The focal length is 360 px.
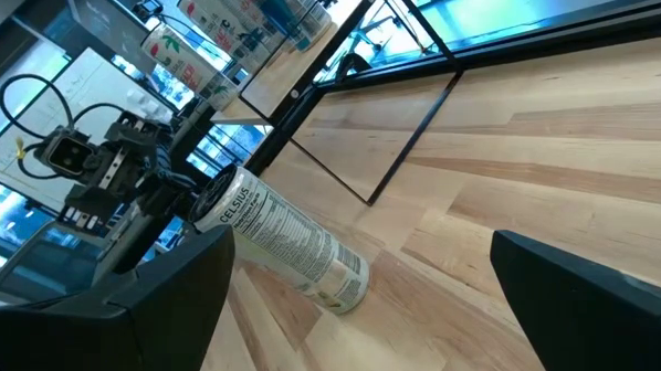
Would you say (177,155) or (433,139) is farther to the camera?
(177,155)

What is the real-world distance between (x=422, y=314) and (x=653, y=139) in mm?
187

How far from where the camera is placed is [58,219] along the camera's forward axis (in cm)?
47.8

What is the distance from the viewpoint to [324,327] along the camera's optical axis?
32.9 cm

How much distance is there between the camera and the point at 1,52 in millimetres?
1846

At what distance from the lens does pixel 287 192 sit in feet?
1.94

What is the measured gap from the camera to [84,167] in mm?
508

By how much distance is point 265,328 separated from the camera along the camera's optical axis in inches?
15.59

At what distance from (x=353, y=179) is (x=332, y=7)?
0.21 m

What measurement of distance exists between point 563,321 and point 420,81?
1.479ft

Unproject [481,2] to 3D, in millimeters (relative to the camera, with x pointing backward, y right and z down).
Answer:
(-2357, 1011, -1226)

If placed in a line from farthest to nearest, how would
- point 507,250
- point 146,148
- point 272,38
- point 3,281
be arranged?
point 3,281, point 146,148, point 272,38, point 507,250

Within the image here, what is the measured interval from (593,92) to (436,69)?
0.22 meters

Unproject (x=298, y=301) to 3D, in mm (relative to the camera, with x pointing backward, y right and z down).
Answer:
(-382, -33, 124)

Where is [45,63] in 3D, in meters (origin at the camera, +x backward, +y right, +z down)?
(-1.921, -1.522, -0.654)

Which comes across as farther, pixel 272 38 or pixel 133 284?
pixel 272 38

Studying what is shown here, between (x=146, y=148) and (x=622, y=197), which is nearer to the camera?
(x=622, y=197)

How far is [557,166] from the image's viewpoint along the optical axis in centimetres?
25.5

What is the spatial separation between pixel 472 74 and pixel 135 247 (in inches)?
39.99

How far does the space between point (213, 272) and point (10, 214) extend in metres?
2.98

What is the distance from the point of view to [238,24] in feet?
1.60

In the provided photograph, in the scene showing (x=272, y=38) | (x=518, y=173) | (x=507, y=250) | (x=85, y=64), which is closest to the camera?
(x=507, y=250)

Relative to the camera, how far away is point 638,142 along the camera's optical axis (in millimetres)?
222
